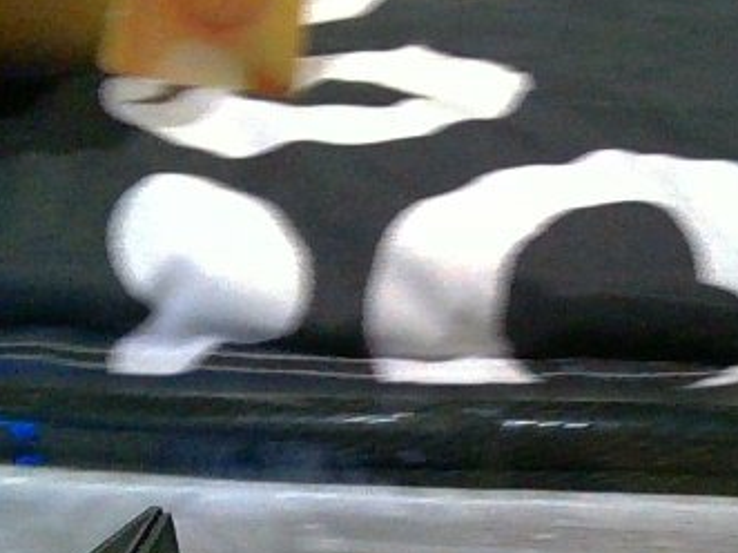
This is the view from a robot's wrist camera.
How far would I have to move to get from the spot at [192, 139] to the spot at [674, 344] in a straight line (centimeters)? About 13.2 centimeters.
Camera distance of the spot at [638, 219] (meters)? About 0.195 meters.
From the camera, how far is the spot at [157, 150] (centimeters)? About 23.4 centimeters.
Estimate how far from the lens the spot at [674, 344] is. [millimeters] About 182 millimeters.
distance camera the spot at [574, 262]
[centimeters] About 18.9 centimeters.
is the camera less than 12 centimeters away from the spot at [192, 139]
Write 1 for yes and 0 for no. 0
